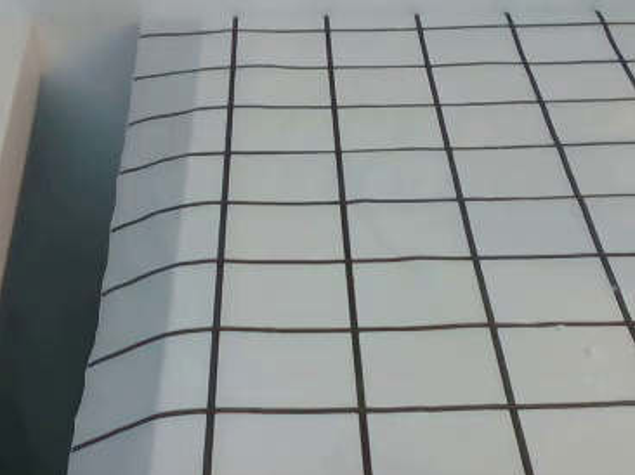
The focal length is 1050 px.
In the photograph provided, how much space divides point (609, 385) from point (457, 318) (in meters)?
0.065

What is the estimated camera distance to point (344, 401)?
0.388 metres

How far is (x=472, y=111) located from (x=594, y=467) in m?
0.232

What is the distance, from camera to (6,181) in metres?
0.485

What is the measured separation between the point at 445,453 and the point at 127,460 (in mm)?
112

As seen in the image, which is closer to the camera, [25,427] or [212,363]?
[212,363]

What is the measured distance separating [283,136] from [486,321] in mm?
154

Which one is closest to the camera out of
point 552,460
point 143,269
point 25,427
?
point 552,460

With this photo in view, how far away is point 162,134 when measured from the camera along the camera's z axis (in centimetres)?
52.1

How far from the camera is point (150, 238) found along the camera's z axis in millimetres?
463

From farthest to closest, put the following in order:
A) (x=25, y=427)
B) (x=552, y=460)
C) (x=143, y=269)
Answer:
(x=25, y=427) > (x=143, y=269) > (x=552, y=460)

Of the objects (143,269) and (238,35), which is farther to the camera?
(238,35)

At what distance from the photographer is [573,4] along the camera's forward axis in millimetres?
628

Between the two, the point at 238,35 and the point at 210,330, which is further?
the point at 238,35

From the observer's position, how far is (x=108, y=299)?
17.27 inches

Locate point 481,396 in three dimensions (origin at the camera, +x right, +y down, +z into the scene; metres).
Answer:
(0.062, 0.060, 0.393)

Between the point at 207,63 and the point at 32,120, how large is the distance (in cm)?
9.9

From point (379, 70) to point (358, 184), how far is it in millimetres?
108

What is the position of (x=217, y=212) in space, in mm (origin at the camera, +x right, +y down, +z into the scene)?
(-44, -11, 472)

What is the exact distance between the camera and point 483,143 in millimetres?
524

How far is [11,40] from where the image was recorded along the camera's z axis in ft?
1.892

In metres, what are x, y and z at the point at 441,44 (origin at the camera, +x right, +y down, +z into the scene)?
(0.070, -0.109, 0.604)

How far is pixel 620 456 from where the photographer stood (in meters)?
0.373
